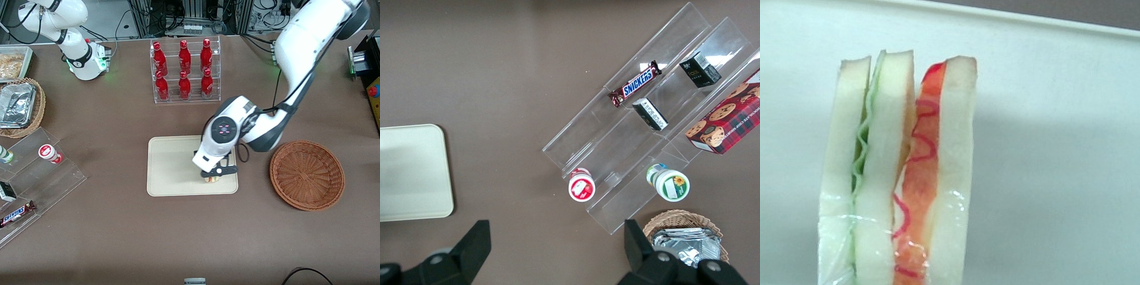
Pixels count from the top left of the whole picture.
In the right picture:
**Question:** Could you tell me how far apart the sandwich at (898, 226) and the tray at (1103, 176) really are?
**Answer:** ~19.4 cm

**Question:** How far is the tray at (1103, 176) from me, looking through this camera?
**Answer:** ~27.0 cm

**Question:** Give the depth of the sandwich at (898, 226) relative to the camera.
**Answer:** ~11.5 cm

**Question:** please estimate depth for the point at (796, 214)
**Answer:** ~25.3 cm

**Question:** At what distance from the camera does the point at (929, 217) appear?
**Answer:** ~11.6 cm

**Question:** Give me the range from the camera to the point at (1023, 21).
**Answer:** ~24.3 cm

**Question:** Seen from the camera, which is farther off, the point at (1013, 147) or the point at (894, 94)?
**Answer:** the point at (1013, 147)

